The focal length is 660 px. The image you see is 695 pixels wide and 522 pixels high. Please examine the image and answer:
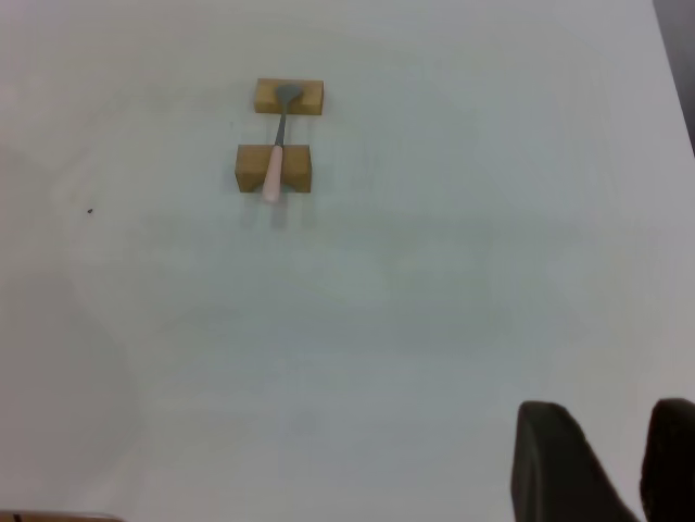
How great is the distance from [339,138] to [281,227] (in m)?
0.109

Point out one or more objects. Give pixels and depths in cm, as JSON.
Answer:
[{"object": "spoon", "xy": [276, 151], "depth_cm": 55.9}]

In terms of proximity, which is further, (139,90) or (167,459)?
(139,90)

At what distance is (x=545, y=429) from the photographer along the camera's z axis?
10.9cm

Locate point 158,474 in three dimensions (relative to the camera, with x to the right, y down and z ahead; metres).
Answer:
(-0.126, 0.143, 0.458)

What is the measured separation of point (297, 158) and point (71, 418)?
0.881 ft

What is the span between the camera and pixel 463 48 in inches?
26.24

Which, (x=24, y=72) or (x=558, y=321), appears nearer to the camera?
(x=558, y=321)

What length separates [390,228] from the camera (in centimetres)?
56.0

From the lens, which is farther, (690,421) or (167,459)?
(167,459)

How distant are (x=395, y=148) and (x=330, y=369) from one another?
22.1 centimetres

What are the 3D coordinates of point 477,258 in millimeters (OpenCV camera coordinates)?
(112, -7, 547)

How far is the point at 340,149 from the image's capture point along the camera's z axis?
601 mm

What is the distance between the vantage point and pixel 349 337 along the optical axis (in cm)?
51.0

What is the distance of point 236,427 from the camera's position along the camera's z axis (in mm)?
475

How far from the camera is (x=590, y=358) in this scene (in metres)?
0.504

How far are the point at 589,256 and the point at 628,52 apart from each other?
250 millimetres

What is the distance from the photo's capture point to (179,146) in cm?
60.1
